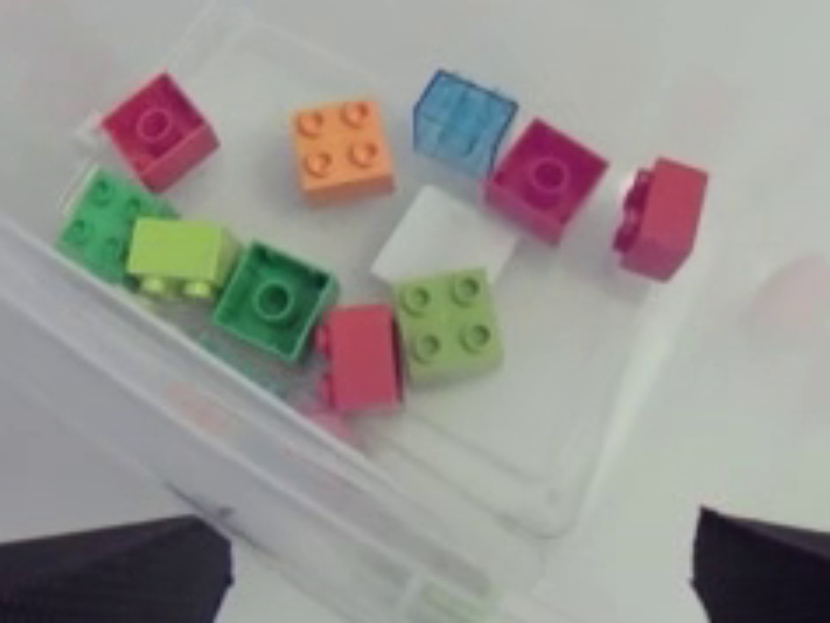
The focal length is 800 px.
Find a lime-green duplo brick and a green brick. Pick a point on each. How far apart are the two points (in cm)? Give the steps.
Lime-green duplo brick: pixel (446, 316), depth ≈ 26.1 cm
Green brick: pixel (274, 299), depth ≈ 25.9 cm
Gap across the image ≈ 5.7 cm
Depth gap = 26.1 - 25.9 = 0.2 cm
Total distance = √(gap across the image² + depth gap²) = √(5.7² + 0.2²) = 5.7 cm
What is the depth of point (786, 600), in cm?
8.2
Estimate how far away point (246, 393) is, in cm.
26.4
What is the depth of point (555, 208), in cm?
28.4
